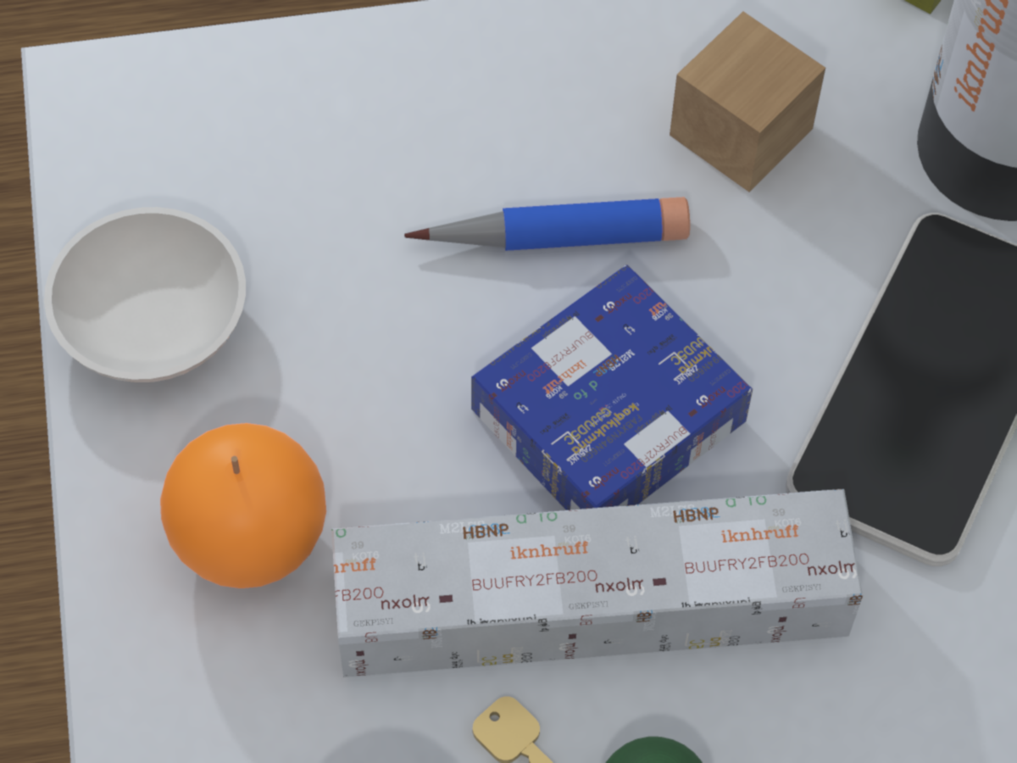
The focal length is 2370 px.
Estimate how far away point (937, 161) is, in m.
1.007
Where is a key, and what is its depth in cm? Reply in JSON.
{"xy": [508, 732], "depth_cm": 89.3}
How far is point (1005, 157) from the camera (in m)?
0.973
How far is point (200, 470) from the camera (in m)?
0.887
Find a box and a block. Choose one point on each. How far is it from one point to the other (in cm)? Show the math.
Box: at (610, 397), depth: about 93.5 cm
Block: at (746, 101), depth: about 98.6 cm
Difference across the image: about 13.6 cm
Depth difference = 98.6 - 93.5 = 5.1 cm
Distance = sqrt(difference across the image^2 + depth difference^2) = sqrt(13.6^2 + 5.1^2) = 14.5 cm
